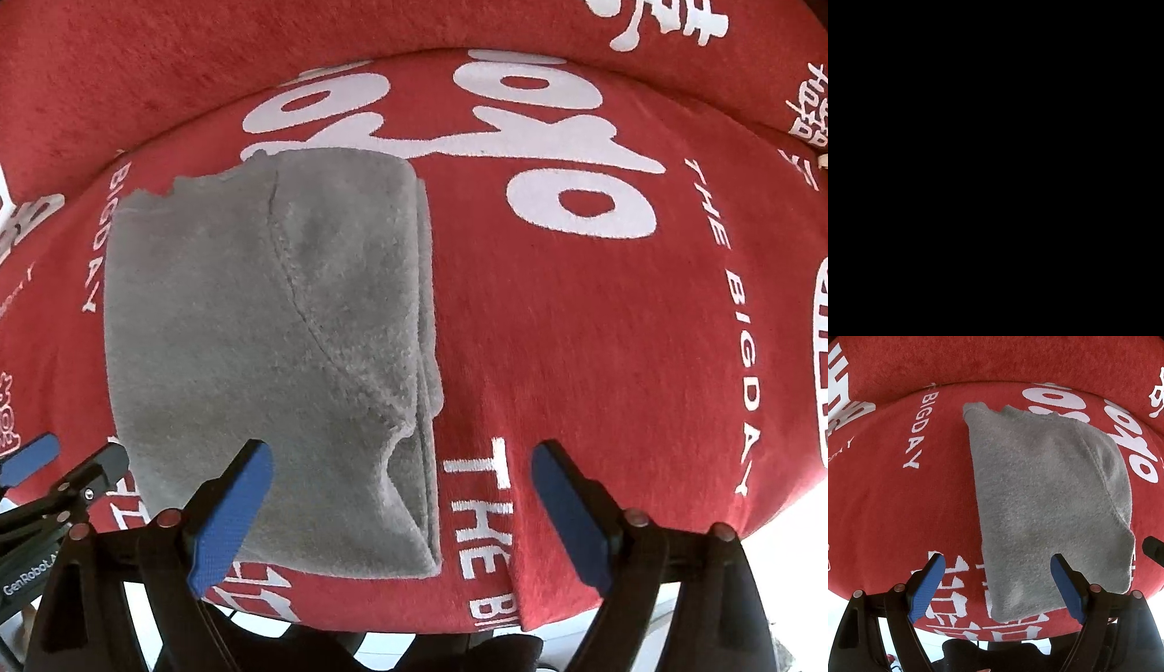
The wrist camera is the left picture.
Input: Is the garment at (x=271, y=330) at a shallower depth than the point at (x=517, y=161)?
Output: Yes.
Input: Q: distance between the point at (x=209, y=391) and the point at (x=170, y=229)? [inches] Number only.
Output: 4.7
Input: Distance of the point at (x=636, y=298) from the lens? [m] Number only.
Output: 0.213
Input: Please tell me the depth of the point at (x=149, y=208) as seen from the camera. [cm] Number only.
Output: 21.5
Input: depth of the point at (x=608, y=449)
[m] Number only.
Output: 0.199
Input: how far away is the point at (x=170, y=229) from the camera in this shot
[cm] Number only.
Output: 19.7
